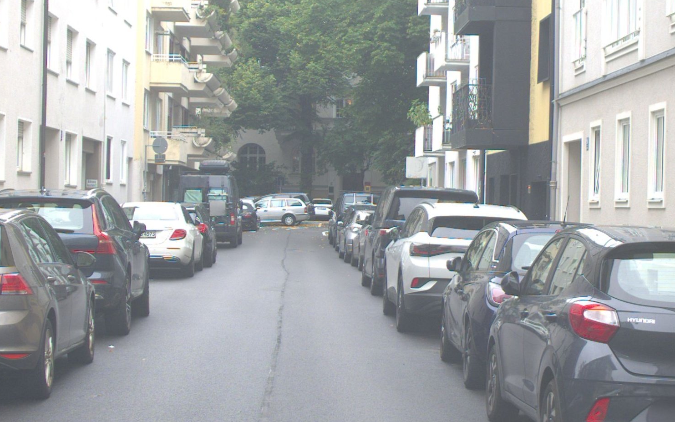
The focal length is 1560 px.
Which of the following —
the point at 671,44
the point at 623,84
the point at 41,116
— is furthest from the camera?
the point at 41,116

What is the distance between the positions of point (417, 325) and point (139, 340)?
3725 millimetres

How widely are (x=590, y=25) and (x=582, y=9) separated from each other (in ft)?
3.81

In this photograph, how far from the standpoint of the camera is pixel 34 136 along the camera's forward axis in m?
36.5

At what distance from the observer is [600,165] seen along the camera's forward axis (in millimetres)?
29821

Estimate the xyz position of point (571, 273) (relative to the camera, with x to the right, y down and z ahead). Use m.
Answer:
(1.48, 0.39, 9.87)

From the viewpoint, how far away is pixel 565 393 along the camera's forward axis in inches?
357

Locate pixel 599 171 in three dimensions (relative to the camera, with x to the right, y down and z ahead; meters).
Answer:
(5.01, -0.74, 29.92)

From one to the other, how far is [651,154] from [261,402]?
1464cm

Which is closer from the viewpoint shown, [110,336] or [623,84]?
[110,336]

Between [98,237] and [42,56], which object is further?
[42,56]

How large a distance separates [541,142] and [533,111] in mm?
732

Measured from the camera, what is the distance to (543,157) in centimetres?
3641

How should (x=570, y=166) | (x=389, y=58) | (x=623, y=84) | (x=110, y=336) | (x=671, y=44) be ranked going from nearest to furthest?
(x=110, y=336)
(x=671, y=44)
(x=623, y=84)
(x=570, y=166)
(x=389, y=58)

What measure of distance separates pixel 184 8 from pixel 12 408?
4830 cm

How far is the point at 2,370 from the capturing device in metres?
11.3

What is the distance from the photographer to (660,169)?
24.7 metres

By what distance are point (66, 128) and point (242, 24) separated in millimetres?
37526

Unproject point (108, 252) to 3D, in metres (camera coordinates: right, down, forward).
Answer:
(-2.50, 0.45, 16.94)

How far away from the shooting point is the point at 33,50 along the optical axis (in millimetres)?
34973

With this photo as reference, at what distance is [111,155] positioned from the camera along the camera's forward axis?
4799 centimetres

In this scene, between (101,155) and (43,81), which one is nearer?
(43,81)

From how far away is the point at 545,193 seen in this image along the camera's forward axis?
3608 cm
